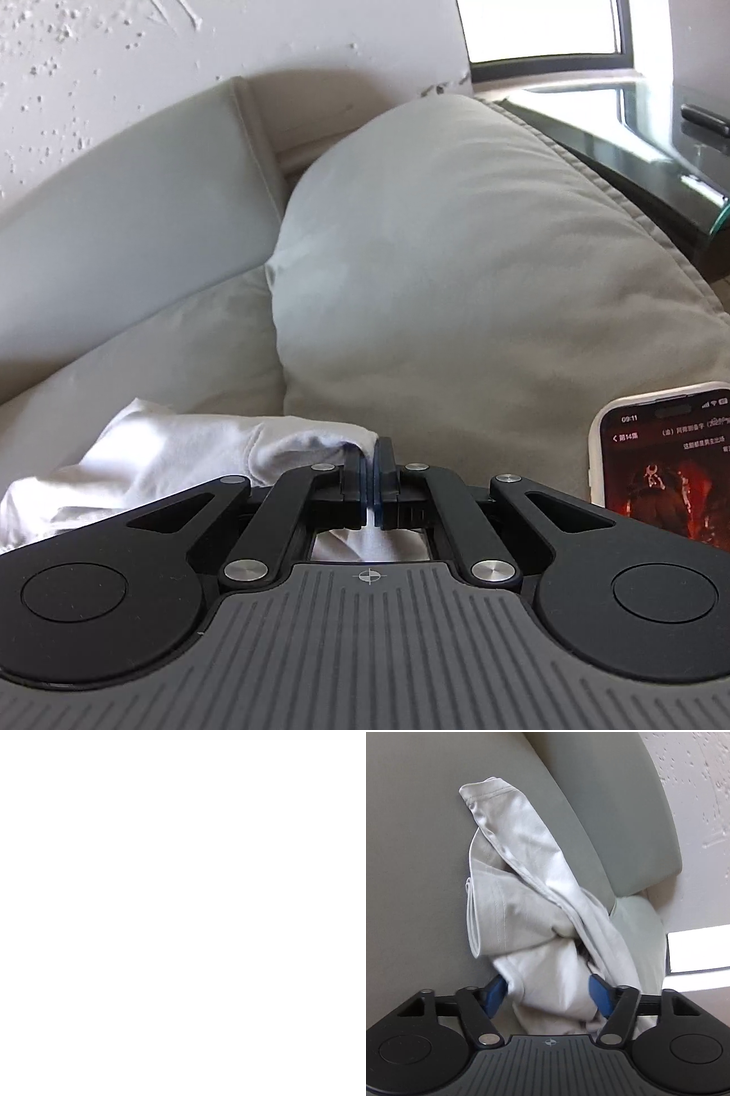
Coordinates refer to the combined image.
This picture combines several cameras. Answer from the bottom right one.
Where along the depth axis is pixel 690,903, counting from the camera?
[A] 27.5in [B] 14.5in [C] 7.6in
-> A
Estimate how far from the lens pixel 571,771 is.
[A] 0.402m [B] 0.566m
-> A
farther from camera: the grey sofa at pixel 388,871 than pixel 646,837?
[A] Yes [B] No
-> B
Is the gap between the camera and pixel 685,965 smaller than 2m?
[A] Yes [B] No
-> A
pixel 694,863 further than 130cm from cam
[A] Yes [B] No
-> B
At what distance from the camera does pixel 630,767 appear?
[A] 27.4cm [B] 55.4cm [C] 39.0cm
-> C
